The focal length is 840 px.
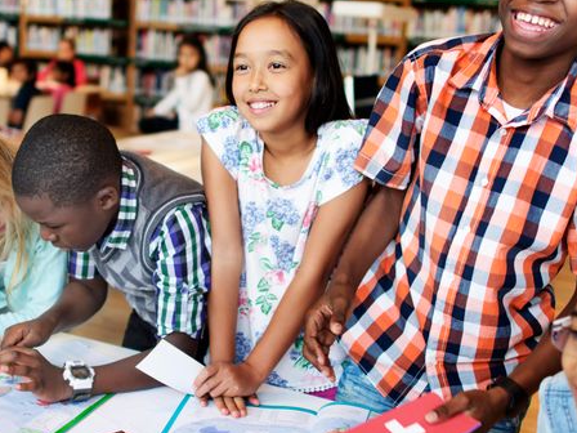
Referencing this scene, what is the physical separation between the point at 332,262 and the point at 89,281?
1.58 ft

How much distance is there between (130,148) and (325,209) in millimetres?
2803

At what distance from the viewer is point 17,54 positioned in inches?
354

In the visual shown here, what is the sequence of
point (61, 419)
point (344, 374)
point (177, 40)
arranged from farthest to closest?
point (177, 40)
point (344, 374)
point (61, 419)

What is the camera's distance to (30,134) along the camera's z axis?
1394 millimetres

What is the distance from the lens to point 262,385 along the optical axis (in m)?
1.45

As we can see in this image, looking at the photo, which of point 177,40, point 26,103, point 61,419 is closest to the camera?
point 61,419

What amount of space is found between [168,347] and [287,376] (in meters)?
0.29

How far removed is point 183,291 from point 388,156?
42cm

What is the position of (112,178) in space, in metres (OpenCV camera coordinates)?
(-0.30, -0.06, 1.43)

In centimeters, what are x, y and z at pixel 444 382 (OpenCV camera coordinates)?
(25, 26, 134)

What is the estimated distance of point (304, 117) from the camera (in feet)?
4.94

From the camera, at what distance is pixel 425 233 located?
1353 mm

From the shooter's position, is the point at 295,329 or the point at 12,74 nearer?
the point at 295,329

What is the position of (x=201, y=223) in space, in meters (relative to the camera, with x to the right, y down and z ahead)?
(-0.16, 0.01, 1.53)

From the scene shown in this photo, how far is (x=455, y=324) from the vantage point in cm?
132

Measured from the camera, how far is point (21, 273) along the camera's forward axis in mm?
1571

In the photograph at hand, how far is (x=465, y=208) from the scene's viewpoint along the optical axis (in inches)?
50.9

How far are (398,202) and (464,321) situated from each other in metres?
0.25

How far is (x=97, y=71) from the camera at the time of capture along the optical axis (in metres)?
8.76

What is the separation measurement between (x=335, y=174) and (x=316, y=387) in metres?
0.40

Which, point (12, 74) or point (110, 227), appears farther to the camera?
point (12, 74)

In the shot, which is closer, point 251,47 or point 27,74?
point 251,47
